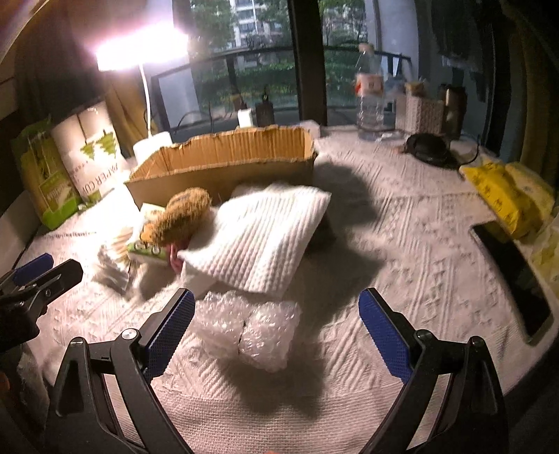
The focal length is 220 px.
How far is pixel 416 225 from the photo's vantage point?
0.700ft

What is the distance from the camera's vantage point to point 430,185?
10.63 inches

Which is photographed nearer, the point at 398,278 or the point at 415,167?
the point at 398,278

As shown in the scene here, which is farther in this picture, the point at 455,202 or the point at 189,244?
the point at 455,202

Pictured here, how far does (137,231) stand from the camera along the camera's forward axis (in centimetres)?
19.4

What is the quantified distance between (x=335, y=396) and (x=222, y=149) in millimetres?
358

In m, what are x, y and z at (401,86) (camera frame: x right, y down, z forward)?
(0.288, -0.326, 0.352)

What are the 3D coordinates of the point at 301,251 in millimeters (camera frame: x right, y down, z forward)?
(20, 18, 167)

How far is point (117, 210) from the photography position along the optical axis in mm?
319

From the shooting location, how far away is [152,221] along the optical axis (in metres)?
0.205

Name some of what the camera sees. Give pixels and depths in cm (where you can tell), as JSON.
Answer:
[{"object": "phone", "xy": [517, 276]}, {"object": "brown plush toy", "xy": [182, 216], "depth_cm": 17.2}, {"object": "water bottle", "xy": [370, 90]}, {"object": "open cardboard box", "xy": [224, 167], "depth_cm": 21.9}, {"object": "folded white cloth", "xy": [259, 234], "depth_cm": 18.2}]

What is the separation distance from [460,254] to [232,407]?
25.8 centimetres

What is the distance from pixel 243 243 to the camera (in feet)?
0.571

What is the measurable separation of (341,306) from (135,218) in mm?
313

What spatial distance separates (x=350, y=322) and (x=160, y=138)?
0.481 m

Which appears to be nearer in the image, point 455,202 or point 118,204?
point 455,202

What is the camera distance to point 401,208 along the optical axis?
0.781 feet

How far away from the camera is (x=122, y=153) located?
506 mm
